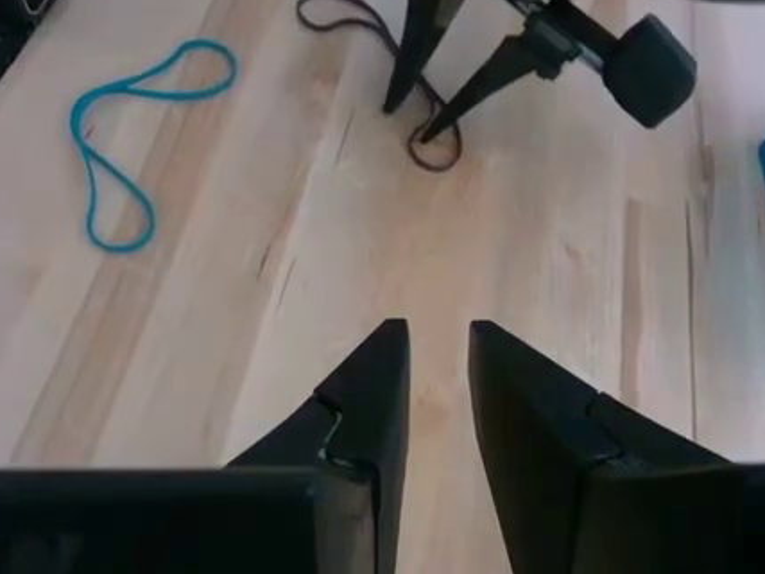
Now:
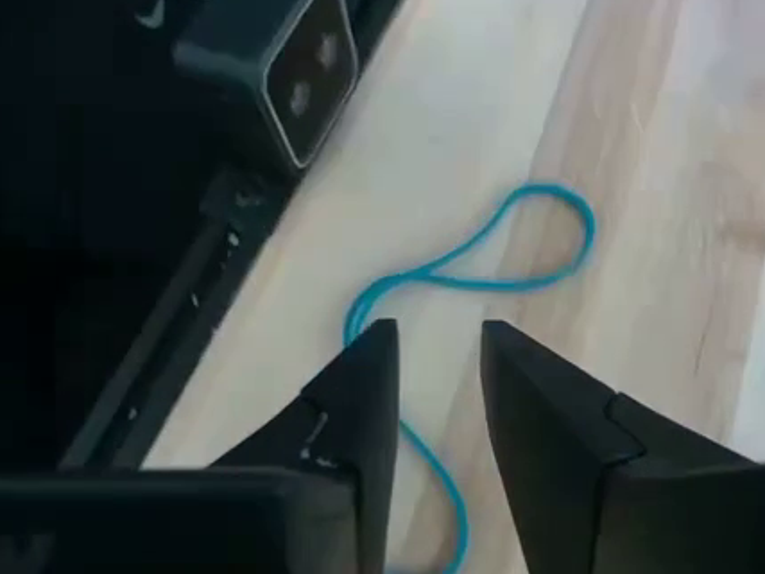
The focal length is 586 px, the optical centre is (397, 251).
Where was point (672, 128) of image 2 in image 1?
[290, 13]
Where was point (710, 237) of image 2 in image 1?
[308, 73]
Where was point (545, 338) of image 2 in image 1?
[206, 124]
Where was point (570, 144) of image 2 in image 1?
[225, 18]
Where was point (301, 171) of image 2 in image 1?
[34, 18]
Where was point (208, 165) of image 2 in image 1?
out of view
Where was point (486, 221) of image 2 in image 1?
[168, 59]
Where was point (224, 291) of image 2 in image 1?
out of view
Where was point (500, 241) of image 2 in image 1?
[178, 71]
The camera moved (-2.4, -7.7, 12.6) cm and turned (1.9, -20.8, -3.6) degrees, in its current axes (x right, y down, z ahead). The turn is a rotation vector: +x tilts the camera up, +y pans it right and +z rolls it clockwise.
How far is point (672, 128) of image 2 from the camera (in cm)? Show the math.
Same point in image 1: (290, 13)
Lens distortion: small
Corrected for the turn = (290, 13) rotated by (-1.9, 20.8, 3.6) degrees = (520, 35)
Parallax in x = 520 - 672 = -152 px
Pixels from centre = 520 - 397 = 123 px
Depth = (focal length · move right - pixels from centre · move ahead) / parallax = (586 · (-2.4) - 123 · 12.6) / (-152) = (-1406.4 - 1549.8) / (-152) = -2956.2 / (-152) = 19.4 cm
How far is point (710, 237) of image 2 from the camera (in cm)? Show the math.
Same point in image 1: (308, 73)
Lens distortion: small
Corrected for the turn = (308, 73) rotated by (-1.9, 20.8, 3.6) degrees = (534, 93)
Parallax in x = 534 - 710 = -176 px
Pixels from centre = 534 - 397 = 137 px
Depth = (focal length · move right - pixels from centre · move ahead) / parallax = (586 · (-2.4) - 137 · 12.6) / (-176) = (-1406.4 - 1726.2) / (-176) = -3132.6 / (-176) = 17.8 cm
